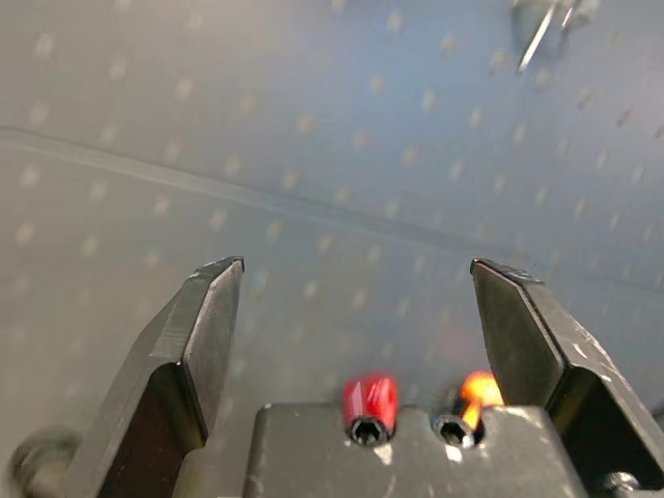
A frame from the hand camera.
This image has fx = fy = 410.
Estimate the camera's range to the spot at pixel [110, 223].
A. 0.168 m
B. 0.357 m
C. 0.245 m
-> A. 0.168 m
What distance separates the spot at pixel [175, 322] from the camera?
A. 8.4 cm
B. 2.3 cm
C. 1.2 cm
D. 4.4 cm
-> A. 8.4 cm
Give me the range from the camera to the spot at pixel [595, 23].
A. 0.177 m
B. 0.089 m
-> A. 0.177 m
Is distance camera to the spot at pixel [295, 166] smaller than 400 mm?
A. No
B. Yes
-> B. Yes
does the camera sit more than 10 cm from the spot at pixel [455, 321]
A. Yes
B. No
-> A. Yes
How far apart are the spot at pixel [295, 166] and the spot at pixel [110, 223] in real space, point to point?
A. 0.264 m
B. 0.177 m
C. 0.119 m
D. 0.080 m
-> D. 0.080 m
